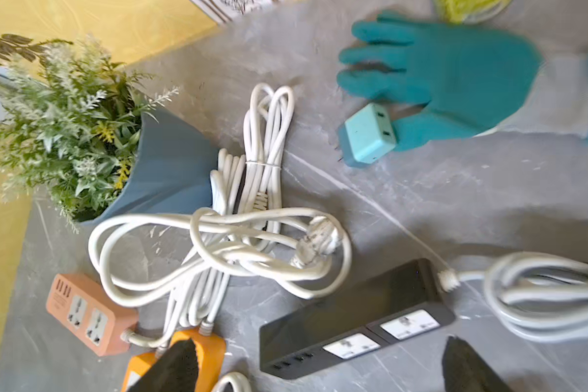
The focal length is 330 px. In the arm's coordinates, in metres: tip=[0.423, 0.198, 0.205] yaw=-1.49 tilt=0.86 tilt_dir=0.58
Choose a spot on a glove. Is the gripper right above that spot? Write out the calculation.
Glove: pixel (461, 75)
Where the gripper would land: (423, 306)
Gap right in the image ~ 0.036 m
Gap up in the image ~ 0.170 m
Image right, in the arm's axes = (cos(yaw), sin(yaw)) = (cos(-1.49), sin(-1.49)) = (0.081, -0.997)
Image up, in the arm's axes = (-sin(yaw), cos(yaw)) = (0.997, 0.081)
Move = gap right * image right + gap up * image up = 0.036 * (0.081, -0.997) + 0.170 * (0.997, 0.081) = (0.172, -0.022) m
New position = tip + move = (0.423, 0.198) + (0.172, -0.022) = (0.595, 0.176) m
Distance to move = sqrt(0.172**2 + (-0.022)**2) = 0.173 m
Lined up (within 0.02 m)? 0.173 >= 0.02, so no
